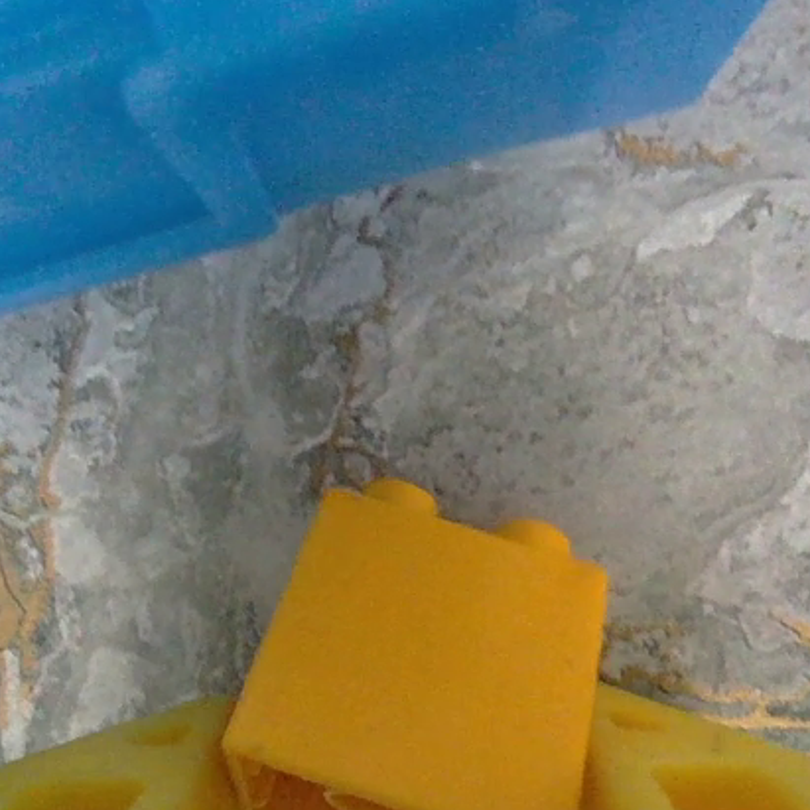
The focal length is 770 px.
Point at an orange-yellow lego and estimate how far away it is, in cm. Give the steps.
Location: (410, 728)
Opposite edges: (269, 630), (588, 731)
Span in the image = sqrt((588 - 269)**2 + (731 - 630)**2) = 335 px
True span ~ 3.2 cm
Distance = focal length * true span / span in the image = 770 * 3.2 / 335 = 7.4 cm
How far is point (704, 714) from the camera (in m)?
0.09
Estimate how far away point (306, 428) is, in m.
0.10
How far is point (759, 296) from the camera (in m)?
0.09
